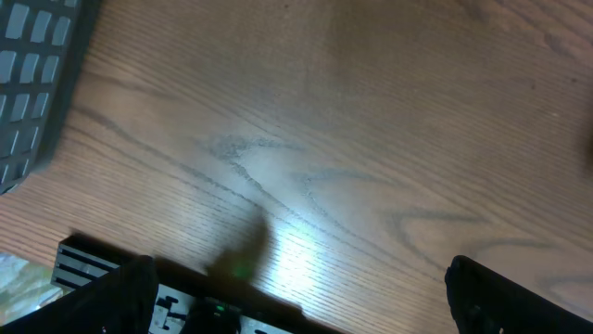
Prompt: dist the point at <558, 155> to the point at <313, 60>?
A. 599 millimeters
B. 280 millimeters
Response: B

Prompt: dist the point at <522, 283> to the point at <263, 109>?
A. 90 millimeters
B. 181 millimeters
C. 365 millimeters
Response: C

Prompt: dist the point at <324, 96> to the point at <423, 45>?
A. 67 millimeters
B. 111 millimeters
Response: B

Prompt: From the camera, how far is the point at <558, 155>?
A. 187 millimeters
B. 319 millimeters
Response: B

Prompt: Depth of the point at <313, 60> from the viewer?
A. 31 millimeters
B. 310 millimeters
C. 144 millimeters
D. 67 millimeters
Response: B

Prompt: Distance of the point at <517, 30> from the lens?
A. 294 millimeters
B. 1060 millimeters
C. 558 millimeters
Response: A

